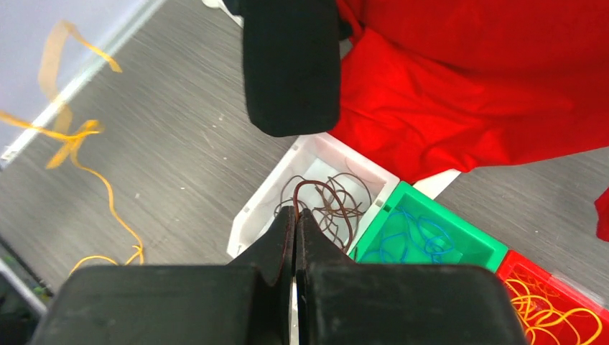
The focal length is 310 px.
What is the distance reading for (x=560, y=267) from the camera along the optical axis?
356 millimetres

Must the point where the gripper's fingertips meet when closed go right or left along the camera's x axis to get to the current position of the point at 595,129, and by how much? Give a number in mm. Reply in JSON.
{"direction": "right", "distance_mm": 227}

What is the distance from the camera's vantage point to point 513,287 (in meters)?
0.327

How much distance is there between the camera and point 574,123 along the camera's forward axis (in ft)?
0.825

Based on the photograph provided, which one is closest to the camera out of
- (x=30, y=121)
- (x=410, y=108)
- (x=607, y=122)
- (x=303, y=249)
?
(x=303, y=249)

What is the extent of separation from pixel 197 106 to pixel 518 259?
1.479ft

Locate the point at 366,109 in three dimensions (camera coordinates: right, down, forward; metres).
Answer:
(0.091, -0.092, 0.430)

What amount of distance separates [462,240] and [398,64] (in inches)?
9.92

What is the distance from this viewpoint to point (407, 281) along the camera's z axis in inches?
1.30

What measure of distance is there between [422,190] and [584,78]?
0.595 ft

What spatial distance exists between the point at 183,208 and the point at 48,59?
15.20 inches

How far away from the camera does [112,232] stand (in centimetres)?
43.4

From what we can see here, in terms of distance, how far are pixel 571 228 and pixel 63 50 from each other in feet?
2.680

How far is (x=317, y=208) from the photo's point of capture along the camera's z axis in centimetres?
40.3

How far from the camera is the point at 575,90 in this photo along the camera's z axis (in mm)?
269

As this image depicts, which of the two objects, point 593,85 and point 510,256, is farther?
point 510,256

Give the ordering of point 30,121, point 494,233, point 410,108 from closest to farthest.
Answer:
point 494,233
point 410,108
point 30,121

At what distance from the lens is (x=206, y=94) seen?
481 mm

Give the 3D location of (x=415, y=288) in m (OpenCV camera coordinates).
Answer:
(0.012, 0.012, 0.032)

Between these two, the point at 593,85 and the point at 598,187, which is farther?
the point at 598,187

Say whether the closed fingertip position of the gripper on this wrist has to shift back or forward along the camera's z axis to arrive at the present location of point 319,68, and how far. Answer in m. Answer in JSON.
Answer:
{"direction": "forward", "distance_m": 0.091}

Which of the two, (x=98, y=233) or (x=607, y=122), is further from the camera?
(x=98, y=233)

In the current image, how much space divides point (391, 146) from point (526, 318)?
24.0 cm

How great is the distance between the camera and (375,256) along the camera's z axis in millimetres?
381

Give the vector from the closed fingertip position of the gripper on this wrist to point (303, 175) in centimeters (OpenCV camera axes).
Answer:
(0.7, -2.0, 27.0)

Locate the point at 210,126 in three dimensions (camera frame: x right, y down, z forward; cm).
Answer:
(-13.4, -7.5, 46.4)

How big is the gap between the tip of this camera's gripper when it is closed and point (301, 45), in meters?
0.125
